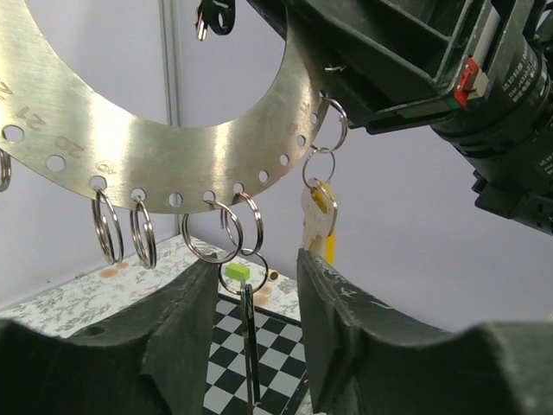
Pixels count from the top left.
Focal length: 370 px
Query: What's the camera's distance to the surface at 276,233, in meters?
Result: 0.870
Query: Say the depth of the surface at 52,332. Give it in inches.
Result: 25.5
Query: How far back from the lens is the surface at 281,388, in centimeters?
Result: 53.4
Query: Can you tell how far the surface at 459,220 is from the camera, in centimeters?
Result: 62.3
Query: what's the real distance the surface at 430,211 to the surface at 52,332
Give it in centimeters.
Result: 70.4
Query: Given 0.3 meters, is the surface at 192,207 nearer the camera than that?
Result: yes
